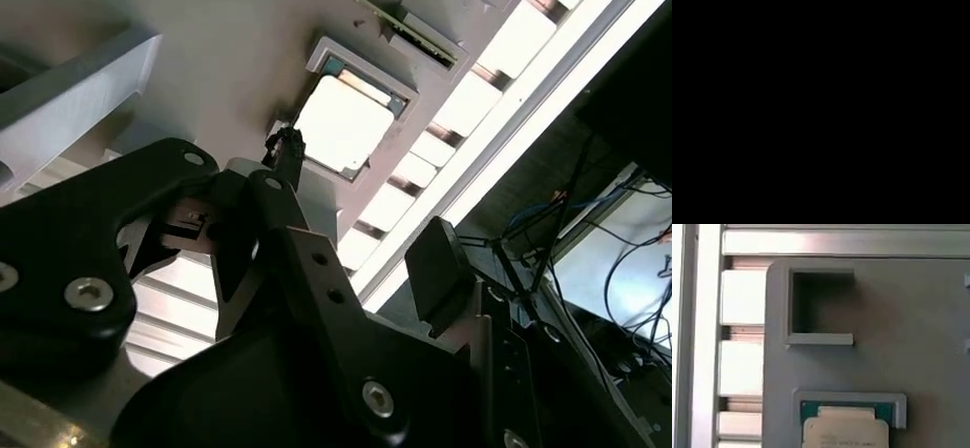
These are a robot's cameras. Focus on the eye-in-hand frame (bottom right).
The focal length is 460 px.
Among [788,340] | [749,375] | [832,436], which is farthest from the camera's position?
[749,375]

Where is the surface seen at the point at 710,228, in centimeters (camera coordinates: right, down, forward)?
(-6.3, -6.2, 26.1)

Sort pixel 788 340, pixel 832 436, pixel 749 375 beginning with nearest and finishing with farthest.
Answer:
1. pixel 788 340
2. pixel 832 436
3. pixel 749 375

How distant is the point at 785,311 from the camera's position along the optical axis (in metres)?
0.21

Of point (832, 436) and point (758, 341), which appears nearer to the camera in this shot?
point (832, 436)

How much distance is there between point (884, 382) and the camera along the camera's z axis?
247 millimetres

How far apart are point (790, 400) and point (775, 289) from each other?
0.06 m

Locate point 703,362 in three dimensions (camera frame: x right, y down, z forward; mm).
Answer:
(-66, 15, 259)

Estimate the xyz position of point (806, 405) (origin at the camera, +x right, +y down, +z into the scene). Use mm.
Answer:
(-7, 35, 236)

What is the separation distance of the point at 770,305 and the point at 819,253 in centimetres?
4.0

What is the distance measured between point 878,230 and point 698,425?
0.488ft

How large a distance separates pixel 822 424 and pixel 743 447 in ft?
0.17

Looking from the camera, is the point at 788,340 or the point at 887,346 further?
the point at 887,346

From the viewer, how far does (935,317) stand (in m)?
0.25

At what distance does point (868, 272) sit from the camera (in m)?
0.25

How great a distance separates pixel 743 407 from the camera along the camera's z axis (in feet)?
0.85

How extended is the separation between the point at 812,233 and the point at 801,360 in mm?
71

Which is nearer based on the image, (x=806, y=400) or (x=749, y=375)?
(x=806, y=400)

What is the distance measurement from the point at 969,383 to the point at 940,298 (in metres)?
0.05

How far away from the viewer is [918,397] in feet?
0.81

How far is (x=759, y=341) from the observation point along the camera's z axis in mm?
257

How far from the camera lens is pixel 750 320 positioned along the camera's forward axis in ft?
0.85

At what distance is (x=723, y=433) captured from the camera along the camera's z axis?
10.17 inches
